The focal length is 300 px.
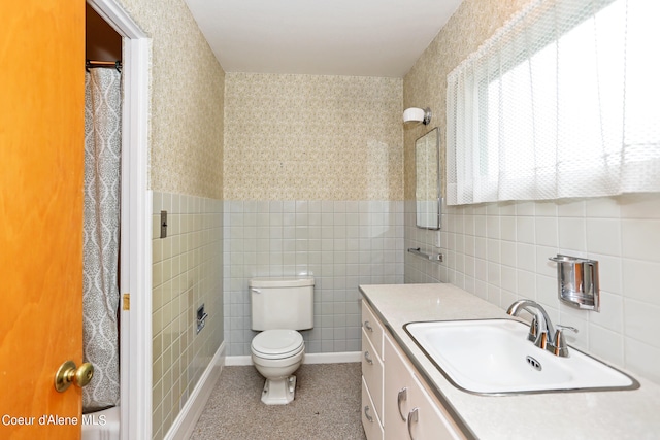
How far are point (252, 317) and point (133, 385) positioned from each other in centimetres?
114

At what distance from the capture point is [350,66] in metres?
2.44

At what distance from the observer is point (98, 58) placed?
5.63ft

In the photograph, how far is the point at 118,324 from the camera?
1.42 m

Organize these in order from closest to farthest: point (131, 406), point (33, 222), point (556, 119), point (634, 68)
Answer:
1. point (33, 222)
2. point (634, 68)
3. point (556, 119)
4. point (131, 406)

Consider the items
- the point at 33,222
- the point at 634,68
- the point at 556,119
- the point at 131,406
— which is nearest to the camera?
the point at 33,222

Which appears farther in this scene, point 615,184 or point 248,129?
point 248,129

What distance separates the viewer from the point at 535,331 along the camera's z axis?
1.00 meters

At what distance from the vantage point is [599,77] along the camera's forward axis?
0.84 metres

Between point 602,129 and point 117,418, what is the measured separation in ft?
7.02

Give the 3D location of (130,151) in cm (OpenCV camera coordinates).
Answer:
(-86, -29, 128)

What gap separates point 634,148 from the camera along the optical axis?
75 centimetres

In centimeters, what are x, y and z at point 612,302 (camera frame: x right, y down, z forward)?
(83, 24, 88)

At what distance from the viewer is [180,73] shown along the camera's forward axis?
166cm

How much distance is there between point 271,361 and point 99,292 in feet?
3.42

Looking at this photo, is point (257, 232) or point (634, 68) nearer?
point (634, 68)

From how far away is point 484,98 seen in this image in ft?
4.62

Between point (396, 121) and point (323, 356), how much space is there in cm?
217

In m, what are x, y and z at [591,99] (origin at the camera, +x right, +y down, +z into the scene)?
(0.76, -0.35, 0.87)

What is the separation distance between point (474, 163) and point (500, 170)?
0.22m

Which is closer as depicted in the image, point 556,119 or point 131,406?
point 556,119

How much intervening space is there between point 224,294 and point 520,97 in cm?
241

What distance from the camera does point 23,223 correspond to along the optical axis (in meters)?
0.60
